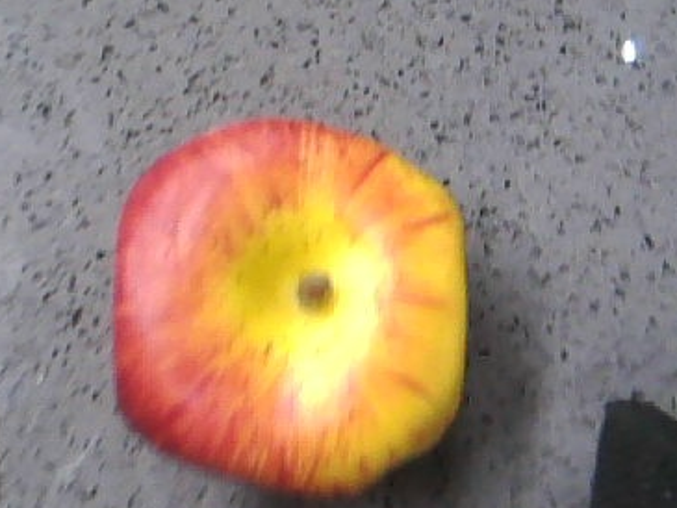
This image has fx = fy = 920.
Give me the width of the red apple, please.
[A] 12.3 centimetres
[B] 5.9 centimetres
[B]

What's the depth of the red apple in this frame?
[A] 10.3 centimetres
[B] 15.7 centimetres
[B]

